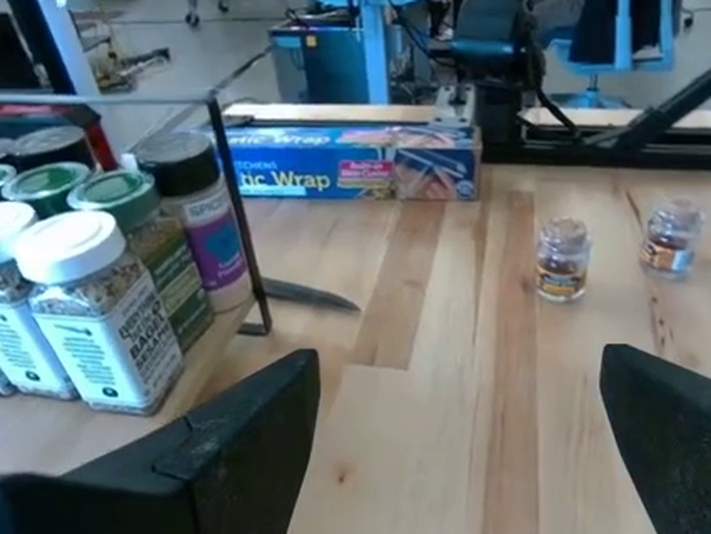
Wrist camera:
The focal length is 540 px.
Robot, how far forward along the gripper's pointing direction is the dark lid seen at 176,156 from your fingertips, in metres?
0.211 metres.
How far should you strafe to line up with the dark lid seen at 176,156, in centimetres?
14.1 centimetres left.
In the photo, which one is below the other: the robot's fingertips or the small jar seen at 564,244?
The robot's fingertips.
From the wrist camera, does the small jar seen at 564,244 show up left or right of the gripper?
Right.
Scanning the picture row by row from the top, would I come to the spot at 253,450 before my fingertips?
No.
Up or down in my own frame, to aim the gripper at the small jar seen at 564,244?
Down.
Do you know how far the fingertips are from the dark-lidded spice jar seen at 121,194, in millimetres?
242 millimetres.
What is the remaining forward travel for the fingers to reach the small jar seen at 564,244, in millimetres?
288 millimetres.
